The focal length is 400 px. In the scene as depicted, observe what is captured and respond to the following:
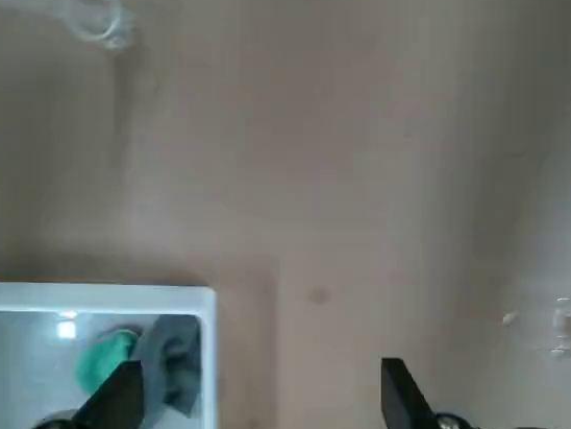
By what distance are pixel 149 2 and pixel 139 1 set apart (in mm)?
11

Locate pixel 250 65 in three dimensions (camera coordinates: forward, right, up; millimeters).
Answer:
(434, -37, 160)

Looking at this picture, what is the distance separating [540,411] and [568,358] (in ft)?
0.26

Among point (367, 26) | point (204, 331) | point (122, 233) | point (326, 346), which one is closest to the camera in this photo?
point (204, 331)

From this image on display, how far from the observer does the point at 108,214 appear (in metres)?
0.46

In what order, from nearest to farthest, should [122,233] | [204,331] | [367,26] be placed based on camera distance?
[204,331] → [367,26] → [122,233]

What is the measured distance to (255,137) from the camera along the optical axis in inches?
17.65

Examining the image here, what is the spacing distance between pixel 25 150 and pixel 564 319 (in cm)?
67.0

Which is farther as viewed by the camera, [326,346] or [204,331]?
[326,346]

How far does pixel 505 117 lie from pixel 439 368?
0.31 m

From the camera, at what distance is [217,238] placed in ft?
1.54

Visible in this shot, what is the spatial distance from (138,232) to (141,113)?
134 millimetres

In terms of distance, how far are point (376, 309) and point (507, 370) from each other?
19.3 cm

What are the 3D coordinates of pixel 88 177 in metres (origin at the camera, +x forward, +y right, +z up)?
(0.454, -0.222, 0.041)

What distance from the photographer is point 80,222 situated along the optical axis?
46.2 centimetres

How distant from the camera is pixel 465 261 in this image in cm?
47.9

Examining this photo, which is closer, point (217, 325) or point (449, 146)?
point (449, 146)

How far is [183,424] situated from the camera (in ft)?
1.64

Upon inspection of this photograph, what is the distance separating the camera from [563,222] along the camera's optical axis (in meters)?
0.47

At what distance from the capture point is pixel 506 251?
0.48 meters

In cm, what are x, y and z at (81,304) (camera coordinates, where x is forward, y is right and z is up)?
(38.7, -19.6, -8.7)

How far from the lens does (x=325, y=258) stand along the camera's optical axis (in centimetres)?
47.5
